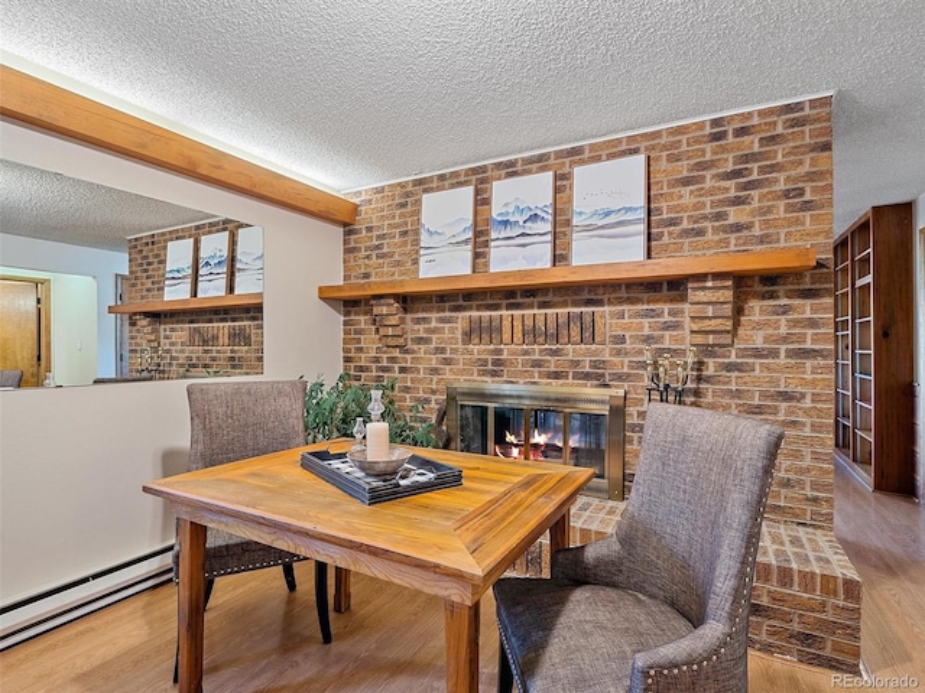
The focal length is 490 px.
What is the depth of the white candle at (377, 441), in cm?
149.2
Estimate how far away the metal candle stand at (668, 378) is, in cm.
256.1
